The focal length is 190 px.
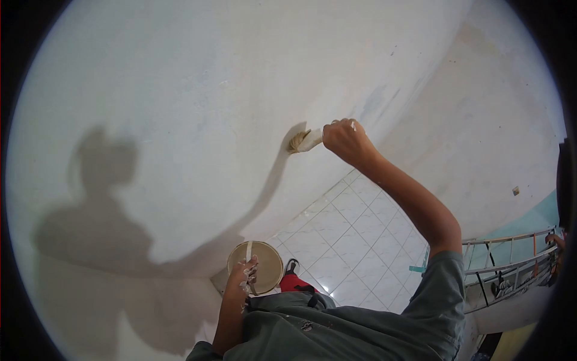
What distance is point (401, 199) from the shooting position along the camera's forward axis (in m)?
0.29

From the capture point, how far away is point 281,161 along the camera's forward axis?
0.49 metres

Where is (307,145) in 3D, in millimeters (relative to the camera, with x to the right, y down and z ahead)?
(41, -89, 409)

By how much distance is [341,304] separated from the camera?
1.35 m

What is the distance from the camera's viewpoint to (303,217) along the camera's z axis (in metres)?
1.62

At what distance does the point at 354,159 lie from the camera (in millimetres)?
323

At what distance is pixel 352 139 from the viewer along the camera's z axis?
0.30 metres

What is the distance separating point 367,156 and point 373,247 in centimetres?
162.7

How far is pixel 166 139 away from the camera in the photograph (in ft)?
0.60

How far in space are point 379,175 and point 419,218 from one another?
0.392 ft

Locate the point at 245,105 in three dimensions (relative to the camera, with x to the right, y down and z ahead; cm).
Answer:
(-6.4, -11.4, 24.4)

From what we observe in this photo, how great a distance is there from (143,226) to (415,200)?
1.610 feet

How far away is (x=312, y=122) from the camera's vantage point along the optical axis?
437 millimetres

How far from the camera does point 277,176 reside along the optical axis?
21.91 inches

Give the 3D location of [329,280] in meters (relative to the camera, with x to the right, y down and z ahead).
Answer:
(0.341, 0.813, 1.394)
